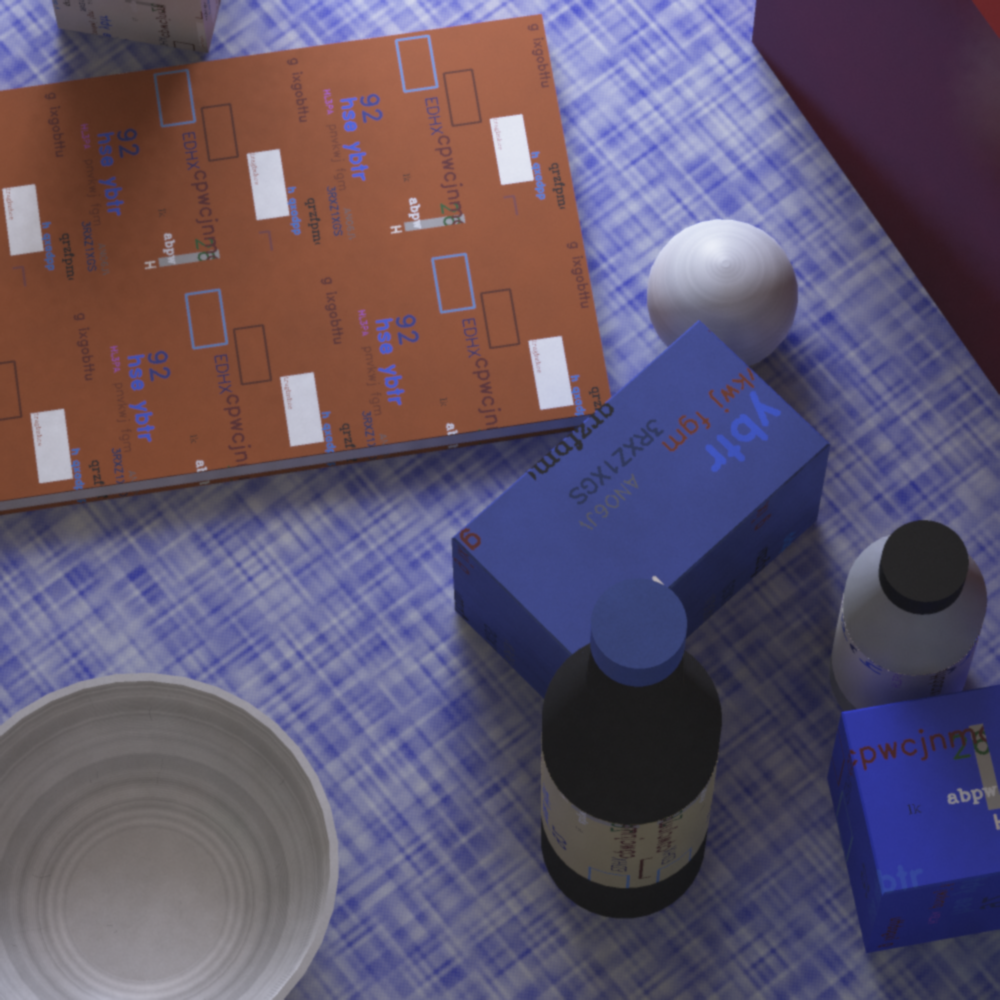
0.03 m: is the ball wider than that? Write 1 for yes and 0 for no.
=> 1
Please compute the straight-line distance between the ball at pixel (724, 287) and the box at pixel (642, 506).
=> Approximately 0.10 m.
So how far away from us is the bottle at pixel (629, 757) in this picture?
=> Approximately 1.36 m.
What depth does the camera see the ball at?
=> Approximately 1.54 m.
